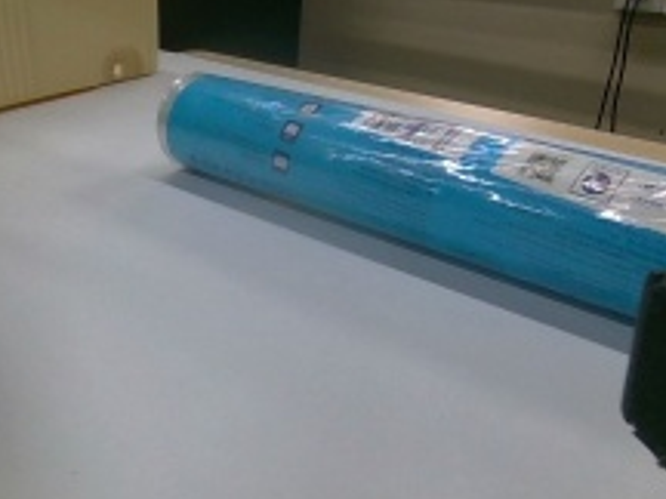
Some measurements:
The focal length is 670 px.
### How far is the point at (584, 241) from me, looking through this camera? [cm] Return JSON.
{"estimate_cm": 26.8}

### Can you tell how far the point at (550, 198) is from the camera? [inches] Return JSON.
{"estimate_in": 10.8}

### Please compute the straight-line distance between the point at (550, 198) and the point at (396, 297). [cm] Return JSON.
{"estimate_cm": 7.2}

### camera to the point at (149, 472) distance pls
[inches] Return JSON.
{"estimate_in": 7.9}

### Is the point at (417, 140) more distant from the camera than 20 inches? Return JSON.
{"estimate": false}

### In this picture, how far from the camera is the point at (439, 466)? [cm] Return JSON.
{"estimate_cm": 21.1}

